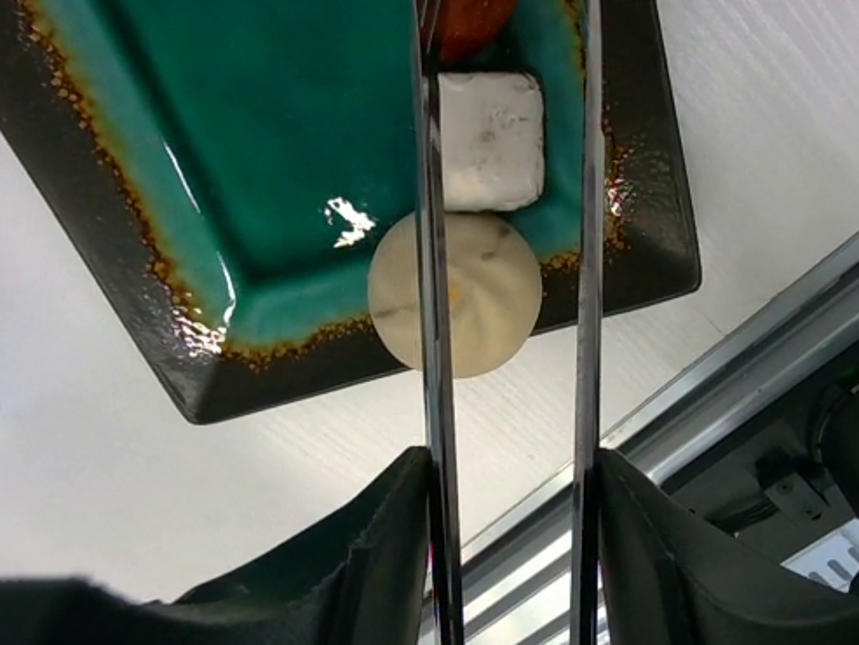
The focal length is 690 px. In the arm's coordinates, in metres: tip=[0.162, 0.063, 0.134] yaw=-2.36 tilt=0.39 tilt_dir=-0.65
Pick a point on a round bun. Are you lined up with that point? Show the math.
Round bun: at (480, 291)
Where the gripper would land: (530, 315)
Gap right in the image ≈ -0.016 m
Gap up in the image ≈ 0.010 m
Image right, in the arm's axes = (cos(yaw), sin(yaw)) = (cos(-2.36), sin(-2.36)) = (-0.710, -0.704)
Image up, in the arm's axes = (-sin(yaw), cos(yaw)) = (0.704, -0.710)
Move = gap right × image right + gap up × image up = -0.016 × (-0.710, -0.704) + 0.010 × (0.704, -0.710) = (0.018, 0.004) m
New position = tip + move = (0.162, 0.063) + (0.018, 0.004) = (0.180, 0.067) m
Length of the move = √(0.018² + 0.004²) = 0.018 m
Lined up (within 0.02 m)? 0.018 < 0.02, so yes
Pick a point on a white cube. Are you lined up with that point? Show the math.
White cube: at (493, 140)
Where the gripper would land: (530, 315)
Gap right in the image ≈ -0.012 m
Gap up in the image ≈ 0.054 m
Image right, in the arm's axes = (cos(yaw), sin(yaw)) = (cos(-2.36), sin(-2.36)) = (-0.710, -0.704)
Image up, in the arm's axes = (-sin(yaw), cos(yaw)) = (0.704, -0.710)
Move = gap right × image right + gap up × image up = -0.012 × (-0.710, -0.704) + 0.054 × (0.704, -0.710) = (0.047, -0.030) m
New position = tip + move = (0.162, 0.063) + (0.047, -0.030) = (0.209, 0.033) m
Length of the move = √(0.047² + (-0.030)²) = 0.056 m
Lined up (within 0.02 m)? 0.056 ≥ 0.02, so no
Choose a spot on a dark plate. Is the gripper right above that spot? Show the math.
Dark plate: at (218, 178)
Where the gripper would land: (530, 315)
Gap right in the image ≈ -0.110 m
Gap up in the image ≈ 0.038 m
Image right, in the arm's axes = (cos(yaw), sin(yaw)) = (cos(-2.36), sin(-2.36)) = (-0.710, -0.704)
Image up, in the arm's axes = (-sin(yaw), cos(yaw)) = (0.704, -0.710)
Move = gap right × image right + gap up × image up = -0.110 × (-0.710, -0.704) + 0.038 × (0.704, -0.710) = (0.105, 0.050) m
New position = tip + move = (0.162, 0.063) + (0.105, 0.050) = (0.267, 0.113) m
Length of the move = √(0.105² + 0.050²) = 0.116 m
Lined up (within 0.02 m)? 0.116 ≥ 0.02, so no
